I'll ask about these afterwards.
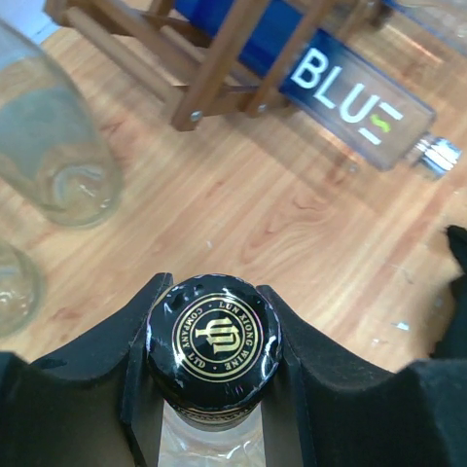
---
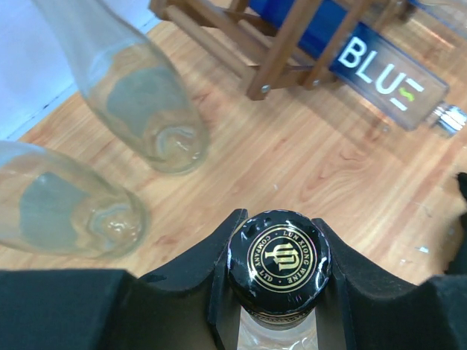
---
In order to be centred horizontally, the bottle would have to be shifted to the right.
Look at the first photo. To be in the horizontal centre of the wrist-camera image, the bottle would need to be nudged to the right.
